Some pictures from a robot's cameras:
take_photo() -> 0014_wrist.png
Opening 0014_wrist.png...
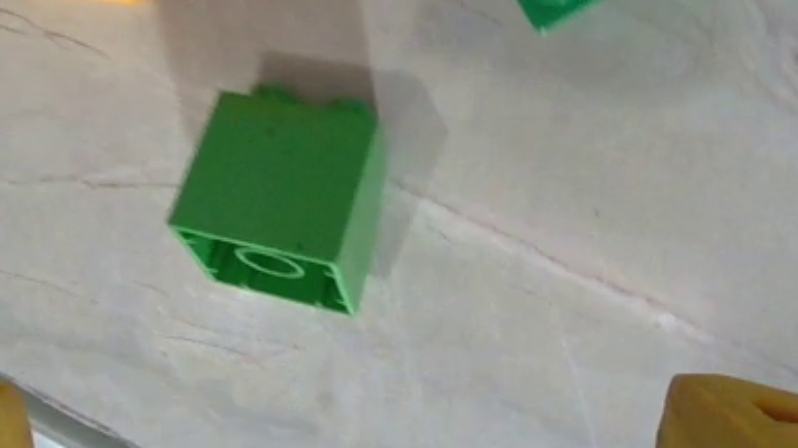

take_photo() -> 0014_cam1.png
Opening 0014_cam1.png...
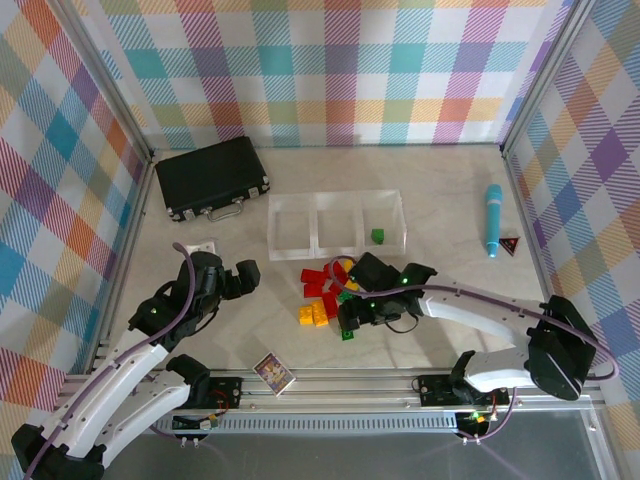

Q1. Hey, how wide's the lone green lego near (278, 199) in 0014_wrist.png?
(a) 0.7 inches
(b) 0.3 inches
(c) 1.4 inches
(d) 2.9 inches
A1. c

